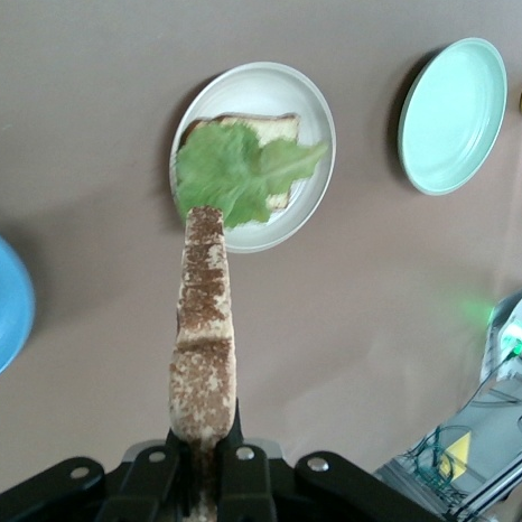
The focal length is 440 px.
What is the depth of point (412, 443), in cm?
93.3
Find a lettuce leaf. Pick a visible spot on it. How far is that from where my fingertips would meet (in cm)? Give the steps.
Where the fingertips would meet: at (210, 422), depth ≈ 16.4 cm
Lettuce leaf: at (240, 175), depth ≈ 44.6 cm
Forward = object depth - fingertip depth = 44.6 - 16.4 = 28.2 cm
Right of the fingertips ≈ 1.3 cm
Down from the fingertips ≈ -14.7 cm
Straight-line distance = sqrt(forward^2 + right^2 + down^2) = sqrt(28.2^2 + 1.3^2 + (-14.7)^2) = 31.8 cm
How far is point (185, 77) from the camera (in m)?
0.42
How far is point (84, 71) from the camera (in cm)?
37.4
